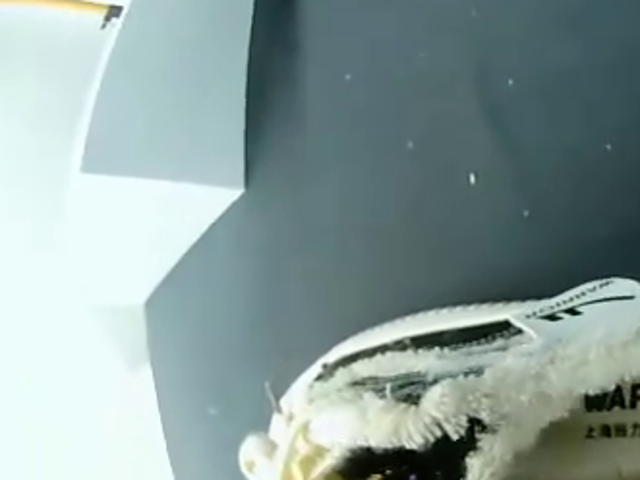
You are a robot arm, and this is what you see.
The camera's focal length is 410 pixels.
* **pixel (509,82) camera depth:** 16.2 centimetres
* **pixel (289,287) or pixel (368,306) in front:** pixel (368,306)
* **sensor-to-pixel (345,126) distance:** 24.8 centimetres
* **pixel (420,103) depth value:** 20.2 centimetres
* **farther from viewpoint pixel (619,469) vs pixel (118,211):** pixel (118,211)
